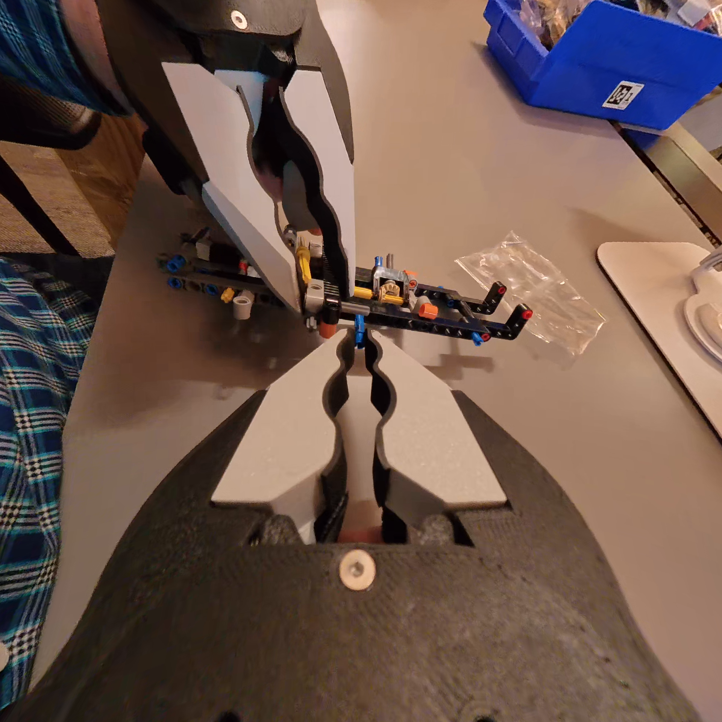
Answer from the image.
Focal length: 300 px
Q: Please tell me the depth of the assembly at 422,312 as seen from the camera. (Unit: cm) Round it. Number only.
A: 17
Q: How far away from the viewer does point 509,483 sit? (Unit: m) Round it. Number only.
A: 0.07
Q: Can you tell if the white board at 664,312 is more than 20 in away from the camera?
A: no
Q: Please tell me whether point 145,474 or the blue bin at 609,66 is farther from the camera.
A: blue bin at 609,66
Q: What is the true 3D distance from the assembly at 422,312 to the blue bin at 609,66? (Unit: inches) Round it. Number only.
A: 20
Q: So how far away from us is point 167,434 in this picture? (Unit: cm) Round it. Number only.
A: 15
